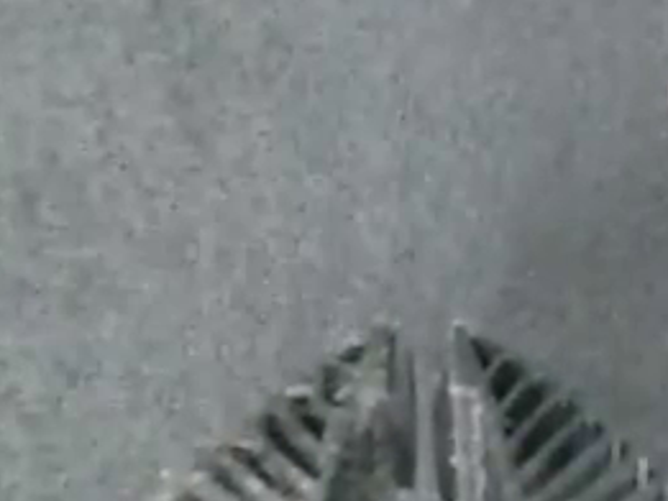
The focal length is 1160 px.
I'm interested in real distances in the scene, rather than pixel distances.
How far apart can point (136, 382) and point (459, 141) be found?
0.050m

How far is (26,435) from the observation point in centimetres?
15.4

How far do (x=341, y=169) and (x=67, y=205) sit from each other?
3.4 centimetres

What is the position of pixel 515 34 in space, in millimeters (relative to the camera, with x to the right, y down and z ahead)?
(22, -26, 137)

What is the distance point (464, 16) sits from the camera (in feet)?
0.452

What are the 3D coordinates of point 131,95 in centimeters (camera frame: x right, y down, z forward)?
(-2.4, -1.9, 14.6)

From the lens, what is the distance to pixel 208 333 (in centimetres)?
14.9

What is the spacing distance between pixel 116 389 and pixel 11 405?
0.013m

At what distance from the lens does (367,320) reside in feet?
0.477

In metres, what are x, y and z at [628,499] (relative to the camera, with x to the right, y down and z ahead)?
(0.024, 0.021, 0.095)

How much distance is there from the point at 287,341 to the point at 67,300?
2.7cm

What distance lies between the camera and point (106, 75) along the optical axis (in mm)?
146

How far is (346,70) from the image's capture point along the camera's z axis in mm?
141

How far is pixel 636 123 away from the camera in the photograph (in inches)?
5.37

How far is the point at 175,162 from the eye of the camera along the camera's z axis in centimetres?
14.6

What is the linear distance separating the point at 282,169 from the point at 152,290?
0.022 meters

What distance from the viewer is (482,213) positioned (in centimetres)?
14.1
